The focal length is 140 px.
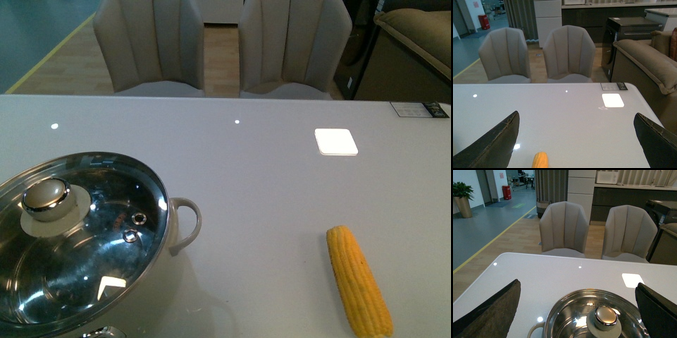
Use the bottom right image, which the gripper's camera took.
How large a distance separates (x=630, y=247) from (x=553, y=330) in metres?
1.300

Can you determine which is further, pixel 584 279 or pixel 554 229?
pixel 554 229

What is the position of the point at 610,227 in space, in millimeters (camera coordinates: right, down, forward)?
(419, -260, 1270)

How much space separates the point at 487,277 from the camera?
0.649 metres

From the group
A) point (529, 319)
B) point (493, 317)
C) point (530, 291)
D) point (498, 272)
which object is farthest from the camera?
point (498, 272)

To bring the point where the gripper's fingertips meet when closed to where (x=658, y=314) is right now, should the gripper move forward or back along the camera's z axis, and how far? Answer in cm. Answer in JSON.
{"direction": "back", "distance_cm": 2.3}

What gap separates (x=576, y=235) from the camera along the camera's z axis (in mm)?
1387

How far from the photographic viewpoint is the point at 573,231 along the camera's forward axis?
139.0cm

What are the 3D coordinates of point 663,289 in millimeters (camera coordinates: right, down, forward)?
(431, 146, 605)

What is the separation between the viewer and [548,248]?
146.5 cm

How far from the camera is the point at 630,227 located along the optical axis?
1290mm

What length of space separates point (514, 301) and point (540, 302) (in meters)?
0.466

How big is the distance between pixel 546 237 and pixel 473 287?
89.3 centimetres

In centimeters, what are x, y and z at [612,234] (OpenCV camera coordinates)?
(45.3, -19.9, 131.6)

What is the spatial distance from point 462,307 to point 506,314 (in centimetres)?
56.3

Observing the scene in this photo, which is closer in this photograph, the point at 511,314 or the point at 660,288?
the point at 511,314

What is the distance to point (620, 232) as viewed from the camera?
52.18 inches

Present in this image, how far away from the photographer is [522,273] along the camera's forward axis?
67.9 cm

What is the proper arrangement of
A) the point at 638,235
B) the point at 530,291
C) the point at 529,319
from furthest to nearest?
1. the point at 638,235
2. the point at 530,291
3. the point at 529,319

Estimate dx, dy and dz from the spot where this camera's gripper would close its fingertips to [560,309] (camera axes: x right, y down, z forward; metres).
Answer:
(-0.019, 0.112, 0.245)

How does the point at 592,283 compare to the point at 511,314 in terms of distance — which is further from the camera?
the point at 592,283

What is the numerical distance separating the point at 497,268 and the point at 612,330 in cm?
62.5

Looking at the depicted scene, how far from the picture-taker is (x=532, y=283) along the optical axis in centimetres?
62.2

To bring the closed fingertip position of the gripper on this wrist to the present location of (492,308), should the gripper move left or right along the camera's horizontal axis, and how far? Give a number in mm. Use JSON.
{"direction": "left", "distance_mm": 45}

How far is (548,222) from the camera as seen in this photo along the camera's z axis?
133.4 cm

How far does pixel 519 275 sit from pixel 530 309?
21.3 cm

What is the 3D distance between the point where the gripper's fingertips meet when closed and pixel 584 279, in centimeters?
56.2
